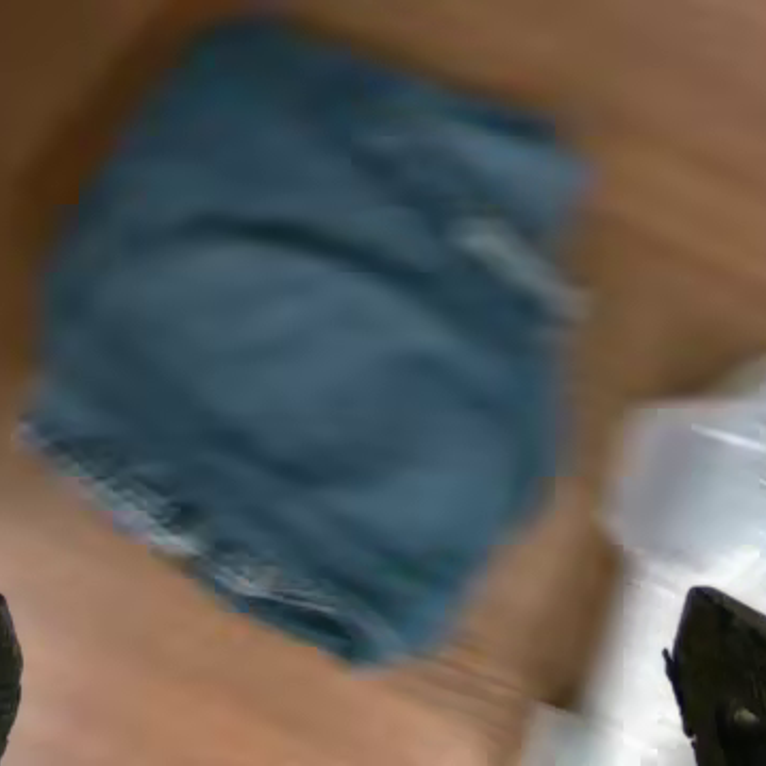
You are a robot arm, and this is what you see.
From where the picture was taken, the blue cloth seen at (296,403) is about 0.30 meters away.
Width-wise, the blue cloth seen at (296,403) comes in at 0.24 meters.
